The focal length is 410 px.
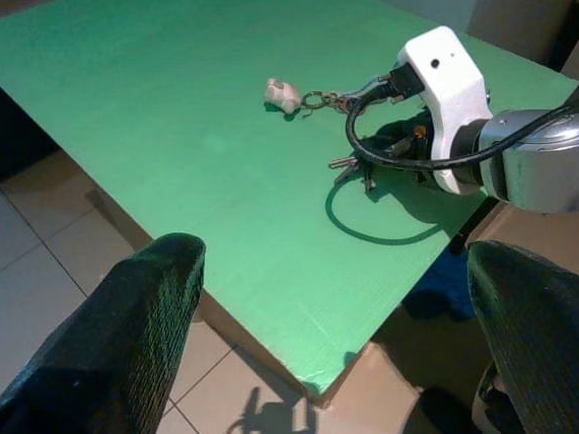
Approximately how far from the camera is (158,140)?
40.6cm

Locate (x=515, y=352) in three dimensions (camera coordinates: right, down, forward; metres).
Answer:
(0.044, 0.026, 0.077)

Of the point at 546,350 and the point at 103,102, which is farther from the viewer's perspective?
the point at 103,102

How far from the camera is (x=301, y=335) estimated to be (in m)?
0.294

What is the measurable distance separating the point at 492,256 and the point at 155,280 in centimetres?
7.1

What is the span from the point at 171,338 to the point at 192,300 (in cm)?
1.5

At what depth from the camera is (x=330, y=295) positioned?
0.311m

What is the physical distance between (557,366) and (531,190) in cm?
20.9

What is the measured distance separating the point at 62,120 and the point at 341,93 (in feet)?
0.951

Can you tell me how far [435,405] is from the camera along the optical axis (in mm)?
763

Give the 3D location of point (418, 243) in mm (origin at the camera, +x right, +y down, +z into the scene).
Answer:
(107, 23, 338)

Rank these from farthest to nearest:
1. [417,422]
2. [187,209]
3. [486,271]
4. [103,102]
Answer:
[417,422], [103,102], [187,209], [486,271]

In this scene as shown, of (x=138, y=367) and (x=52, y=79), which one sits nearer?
(x=138, y=367)

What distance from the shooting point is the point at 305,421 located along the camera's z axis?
0.755 meters

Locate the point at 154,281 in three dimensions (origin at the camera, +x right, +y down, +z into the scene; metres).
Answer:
(-0.024, 0.011, 0.072)

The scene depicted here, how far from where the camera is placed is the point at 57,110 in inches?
16.92

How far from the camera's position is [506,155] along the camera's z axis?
246 mm

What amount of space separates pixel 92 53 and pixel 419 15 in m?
0.423

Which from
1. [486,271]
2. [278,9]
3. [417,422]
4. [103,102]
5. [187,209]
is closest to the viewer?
[486,271]

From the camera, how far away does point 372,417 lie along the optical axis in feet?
2.477

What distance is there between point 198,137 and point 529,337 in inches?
14.80

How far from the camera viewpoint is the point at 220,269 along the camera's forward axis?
324 mm

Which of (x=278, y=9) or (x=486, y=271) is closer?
(x=486, y=271)
